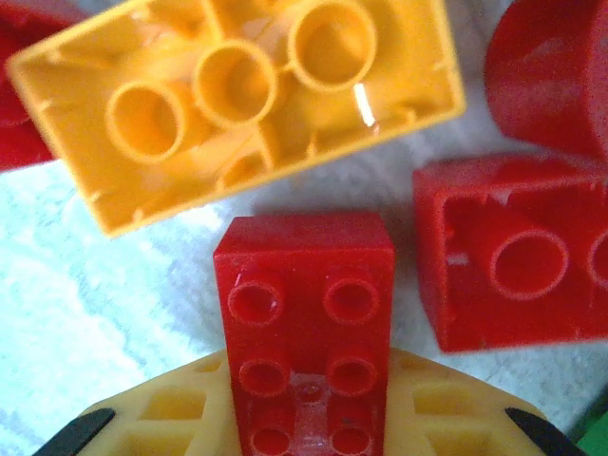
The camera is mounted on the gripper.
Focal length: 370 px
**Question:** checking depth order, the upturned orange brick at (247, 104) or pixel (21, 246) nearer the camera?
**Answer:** The upturned orange brick at (247, 104) is the nearer one.

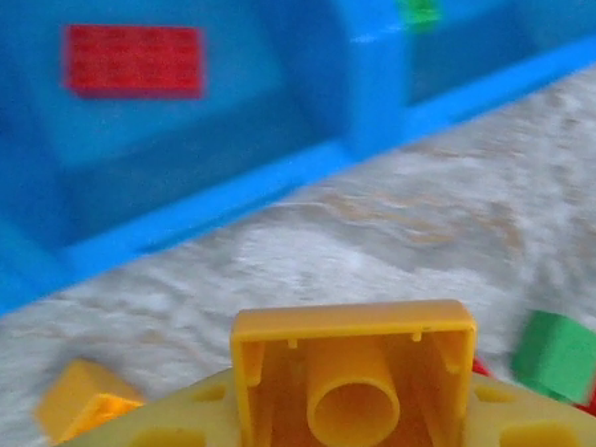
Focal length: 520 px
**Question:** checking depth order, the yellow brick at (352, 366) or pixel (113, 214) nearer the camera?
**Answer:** The yellow brick at (352, 366) is the nearer one.

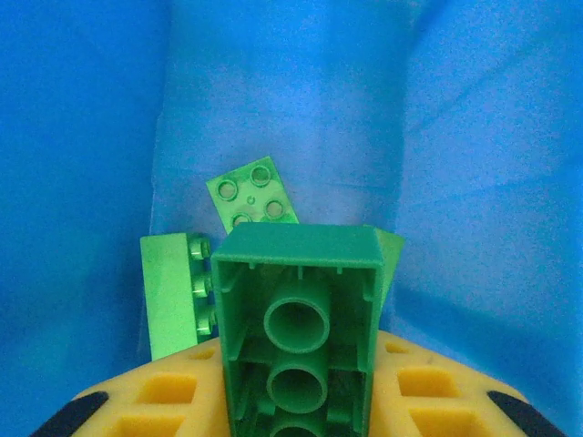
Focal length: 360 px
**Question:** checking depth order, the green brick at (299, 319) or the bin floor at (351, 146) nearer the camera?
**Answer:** The green brick is the nearer one.

